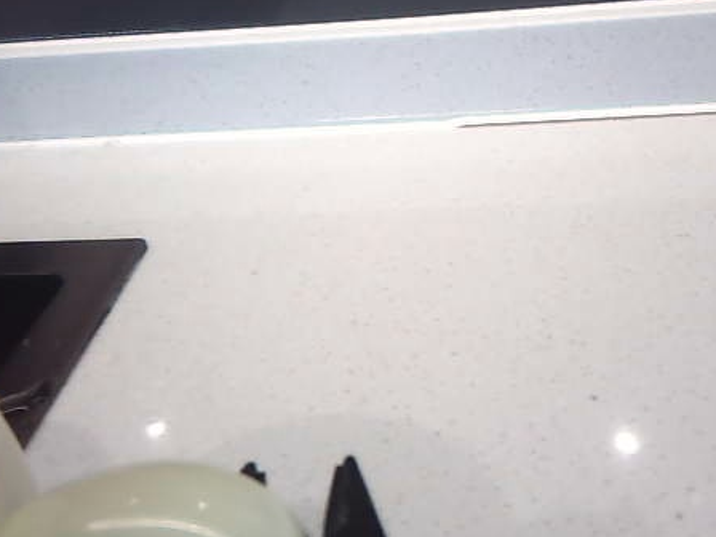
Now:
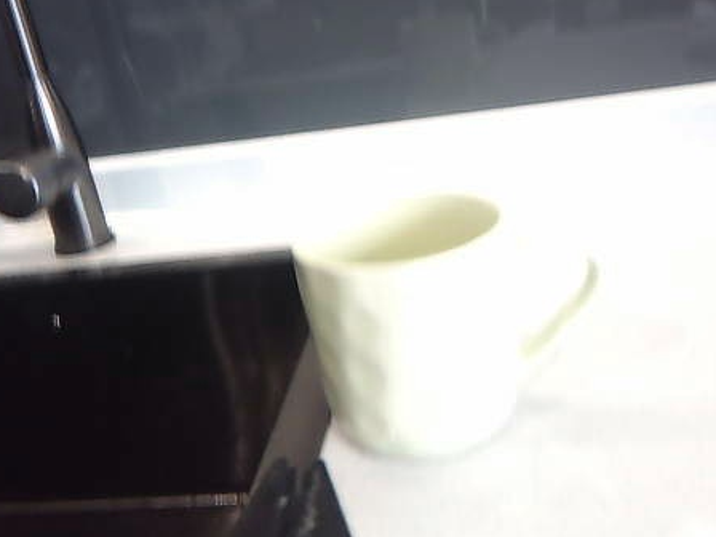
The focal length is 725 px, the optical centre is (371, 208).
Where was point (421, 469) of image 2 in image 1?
out of view
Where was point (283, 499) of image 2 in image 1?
on the gripper
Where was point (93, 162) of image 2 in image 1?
out of view
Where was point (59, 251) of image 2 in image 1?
out of view
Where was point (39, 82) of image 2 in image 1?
out of view
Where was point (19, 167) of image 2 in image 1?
out of view
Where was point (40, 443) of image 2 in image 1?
out of view
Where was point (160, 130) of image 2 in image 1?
out of view
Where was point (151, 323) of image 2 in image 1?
out of view
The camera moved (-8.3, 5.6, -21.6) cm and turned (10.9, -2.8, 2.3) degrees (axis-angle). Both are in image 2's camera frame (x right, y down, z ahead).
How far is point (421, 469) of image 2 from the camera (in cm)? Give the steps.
Same point in image 1: out of view, so can't triangulate
Depth by eye ~ 29.2 cm
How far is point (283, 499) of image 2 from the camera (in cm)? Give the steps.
Same point in image 1: it moves with the camera, so can't triangulate
Depth by eye ~ 8.5 cm
